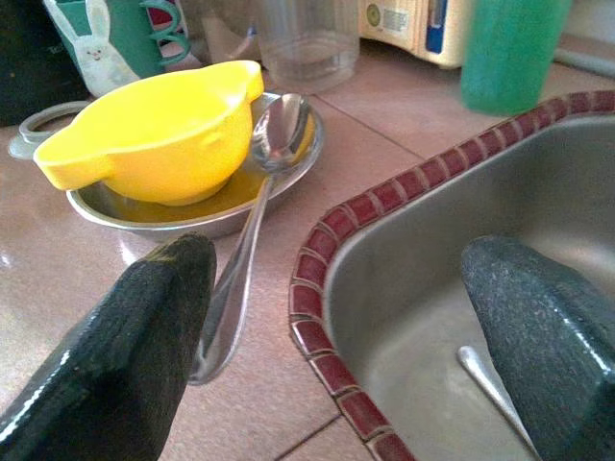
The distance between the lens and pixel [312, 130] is 235 mm.
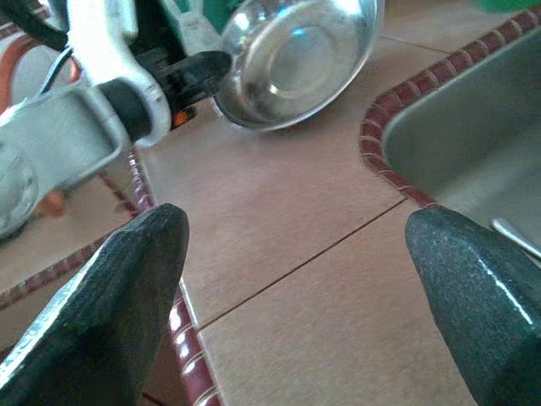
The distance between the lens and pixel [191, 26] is 414 mm.
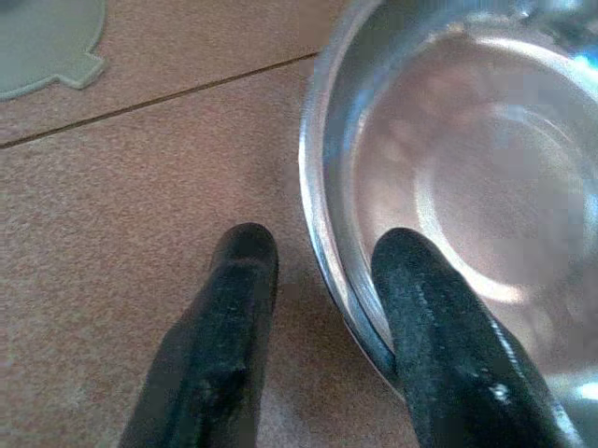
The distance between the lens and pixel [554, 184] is 149 mm.
